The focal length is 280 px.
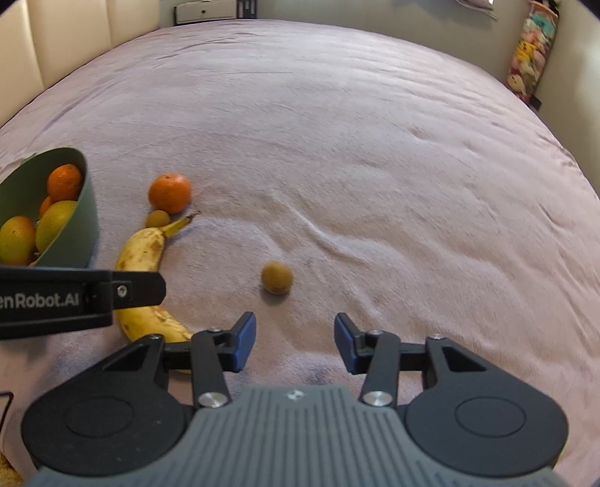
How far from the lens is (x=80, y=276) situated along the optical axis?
6.5 cm

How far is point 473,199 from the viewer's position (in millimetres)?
313

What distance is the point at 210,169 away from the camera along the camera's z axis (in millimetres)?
319

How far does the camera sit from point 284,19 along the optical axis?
1.60 meters

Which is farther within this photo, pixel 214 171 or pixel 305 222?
pixel 214 171

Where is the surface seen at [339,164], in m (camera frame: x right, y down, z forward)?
(0.054, -0.107, 0.332)

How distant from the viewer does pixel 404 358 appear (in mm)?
89

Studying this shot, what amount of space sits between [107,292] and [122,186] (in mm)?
289

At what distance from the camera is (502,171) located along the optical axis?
373 millimetres

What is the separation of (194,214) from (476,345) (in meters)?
0.29

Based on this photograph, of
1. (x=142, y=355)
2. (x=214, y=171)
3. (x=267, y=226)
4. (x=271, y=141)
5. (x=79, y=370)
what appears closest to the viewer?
(x=142, y=355)

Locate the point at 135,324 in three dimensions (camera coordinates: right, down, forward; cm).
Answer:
(-11.7, 5.3, 17.7)

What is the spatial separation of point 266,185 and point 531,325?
33.0 centimetres

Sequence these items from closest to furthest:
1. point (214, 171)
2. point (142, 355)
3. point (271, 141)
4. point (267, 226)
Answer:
point (142, 355) < point (267, 226) < point (214, 171) < point (271, 141)

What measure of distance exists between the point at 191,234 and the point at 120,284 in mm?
155

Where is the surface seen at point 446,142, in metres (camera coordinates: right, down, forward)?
(0.252, -0.184, 0.397)

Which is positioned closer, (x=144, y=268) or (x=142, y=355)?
(x=142, y=355)

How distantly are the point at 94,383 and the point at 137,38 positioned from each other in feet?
5.73

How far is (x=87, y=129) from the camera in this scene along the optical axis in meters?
0.39

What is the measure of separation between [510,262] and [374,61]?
2.313ft

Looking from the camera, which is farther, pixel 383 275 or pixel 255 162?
pixel 255 162

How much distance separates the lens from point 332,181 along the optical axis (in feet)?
1.02

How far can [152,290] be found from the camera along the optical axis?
135 mm
